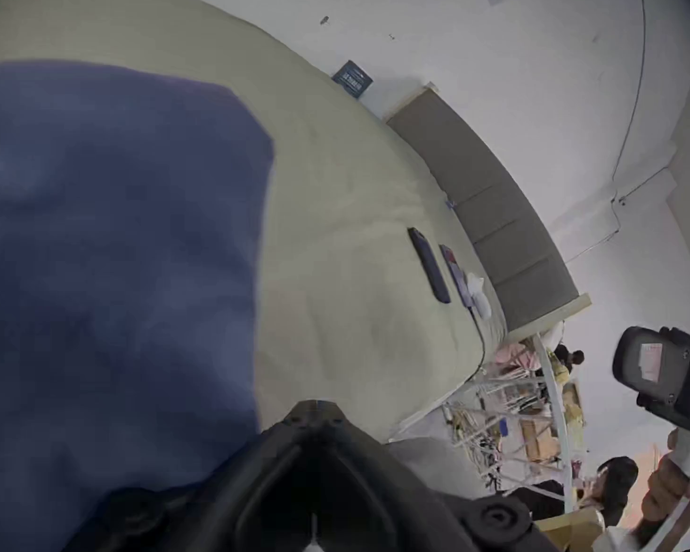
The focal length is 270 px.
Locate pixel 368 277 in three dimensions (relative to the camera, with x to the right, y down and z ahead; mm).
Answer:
(24, 1, 275)

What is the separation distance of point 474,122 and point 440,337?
1.676 meters

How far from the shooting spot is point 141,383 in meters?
0.088

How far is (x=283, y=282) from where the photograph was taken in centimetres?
17.6

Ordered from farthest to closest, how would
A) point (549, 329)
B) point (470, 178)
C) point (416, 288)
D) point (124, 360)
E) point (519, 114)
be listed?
point (519, 114)
point (470, 178)
point (549, 329)
point (416, 288)
point (124, 360)

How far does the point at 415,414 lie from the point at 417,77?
57.10 inches

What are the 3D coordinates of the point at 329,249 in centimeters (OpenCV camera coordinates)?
(-1.4, -2.4, 24.2)

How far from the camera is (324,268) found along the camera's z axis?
222mm

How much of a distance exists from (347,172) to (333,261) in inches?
7.89

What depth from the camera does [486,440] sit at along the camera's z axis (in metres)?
1.503

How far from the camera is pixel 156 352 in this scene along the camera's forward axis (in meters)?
0.100

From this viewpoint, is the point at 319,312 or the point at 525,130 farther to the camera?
the point at 525,130

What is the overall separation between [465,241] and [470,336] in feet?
1.410

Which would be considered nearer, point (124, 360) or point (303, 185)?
point (124, 360)

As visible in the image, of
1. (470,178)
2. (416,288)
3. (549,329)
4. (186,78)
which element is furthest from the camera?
(470,178)

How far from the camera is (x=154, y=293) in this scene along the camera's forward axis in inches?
4.41

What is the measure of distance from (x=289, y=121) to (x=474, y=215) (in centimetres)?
79.3

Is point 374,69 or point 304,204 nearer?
point 304,204

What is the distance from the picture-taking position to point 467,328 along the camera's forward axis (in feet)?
1.701

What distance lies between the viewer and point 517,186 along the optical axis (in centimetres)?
81.0

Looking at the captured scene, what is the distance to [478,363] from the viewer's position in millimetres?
511

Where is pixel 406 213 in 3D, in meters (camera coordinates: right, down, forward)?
(0.125, -0.127, 0.524)

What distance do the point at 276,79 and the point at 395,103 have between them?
1.049 metres
